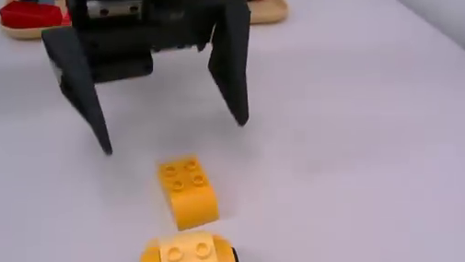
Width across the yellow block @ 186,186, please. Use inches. ~1.3 inches
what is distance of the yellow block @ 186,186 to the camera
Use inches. ~10.5 inches
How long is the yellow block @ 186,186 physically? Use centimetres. ~5.4 centimetres
